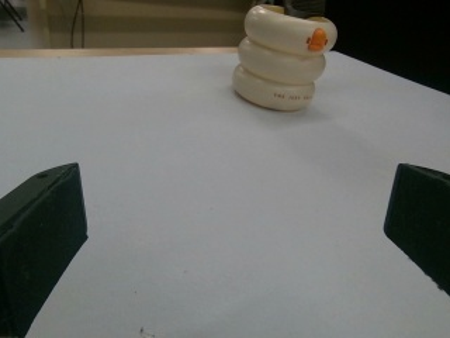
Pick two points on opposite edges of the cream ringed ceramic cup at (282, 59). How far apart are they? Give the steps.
Actual size ≈ 9.9 cm
Edge pixels: (238, 48), (324, 70)
Apparent size = √((324 − 238)² + (70 − 48)²) = 89 px
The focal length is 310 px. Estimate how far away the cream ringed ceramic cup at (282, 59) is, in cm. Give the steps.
Distance = focal length × actual size / apparent size = 310 × 9.9 / 89 = 34.5 cm
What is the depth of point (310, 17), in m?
0.32
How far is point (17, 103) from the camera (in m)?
0.27
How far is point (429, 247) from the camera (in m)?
0.08
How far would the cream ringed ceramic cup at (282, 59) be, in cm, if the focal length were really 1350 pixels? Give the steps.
Distance = focal length × actual size / apparent size = 1350 × 9.9 / 89 = 150.2 cm
